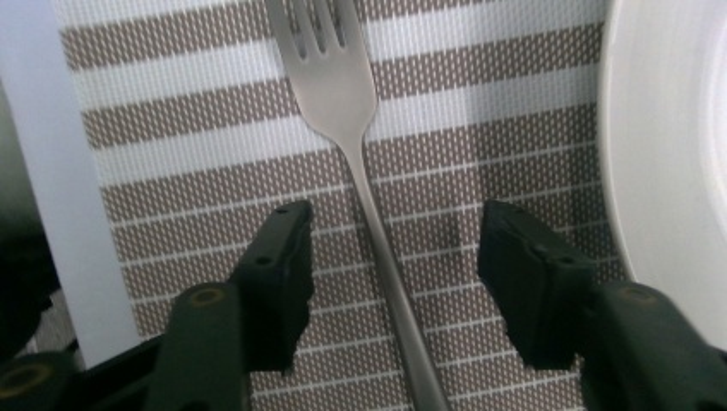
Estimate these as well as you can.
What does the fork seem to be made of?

It seems to be made of metal.

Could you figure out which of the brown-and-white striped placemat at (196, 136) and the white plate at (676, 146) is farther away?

That would be the brown-and-white striped placemat.

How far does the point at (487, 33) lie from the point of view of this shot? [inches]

Its depth is about 4.2 inches.

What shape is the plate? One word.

Round

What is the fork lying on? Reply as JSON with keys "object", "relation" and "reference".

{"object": "fork", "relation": "on", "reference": "placemat"}

